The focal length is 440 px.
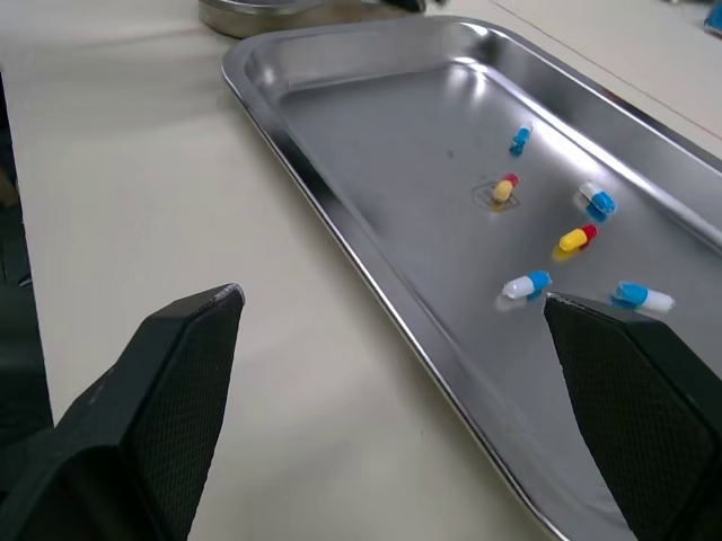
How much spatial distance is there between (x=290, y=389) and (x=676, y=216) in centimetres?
22.3

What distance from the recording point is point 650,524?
0.066 meters

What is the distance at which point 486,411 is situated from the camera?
12.5 centimetres

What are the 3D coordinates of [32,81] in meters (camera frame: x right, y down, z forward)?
(-0.181, -0.106, 0.240)

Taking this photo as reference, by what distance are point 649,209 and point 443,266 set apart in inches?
5.30

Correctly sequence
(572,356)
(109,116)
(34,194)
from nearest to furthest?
(572,356)
(34,194)
(109,116)

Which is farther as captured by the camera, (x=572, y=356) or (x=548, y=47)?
(x=548, y=47)

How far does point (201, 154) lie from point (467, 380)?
166 millimetres

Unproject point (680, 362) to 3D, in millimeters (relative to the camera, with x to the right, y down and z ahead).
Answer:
(49, 13, 65)

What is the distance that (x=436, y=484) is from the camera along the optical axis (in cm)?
12.9

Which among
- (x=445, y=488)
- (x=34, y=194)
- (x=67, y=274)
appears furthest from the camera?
(x=34, y=194)

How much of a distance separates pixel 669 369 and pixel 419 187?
0.167 meters

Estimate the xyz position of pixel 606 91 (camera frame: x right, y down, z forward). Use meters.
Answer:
(0.152, -0.112, 0.266)

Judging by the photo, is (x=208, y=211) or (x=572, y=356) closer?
(x=572, y=356)

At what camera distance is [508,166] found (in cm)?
24.3

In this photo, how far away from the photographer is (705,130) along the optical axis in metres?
0.302

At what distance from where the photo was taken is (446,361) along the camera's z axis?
13.5cm

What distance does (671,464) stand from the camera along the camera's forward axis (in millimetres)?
62

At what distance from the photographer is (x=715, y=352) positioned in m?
0.176

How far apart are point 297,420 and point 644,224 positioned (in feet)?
0.664

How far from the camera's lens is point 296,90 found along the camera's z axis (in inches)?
10.31

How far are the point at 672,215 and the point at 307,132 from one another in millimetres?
203

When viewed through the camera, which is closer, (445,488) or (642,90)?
(445,488)
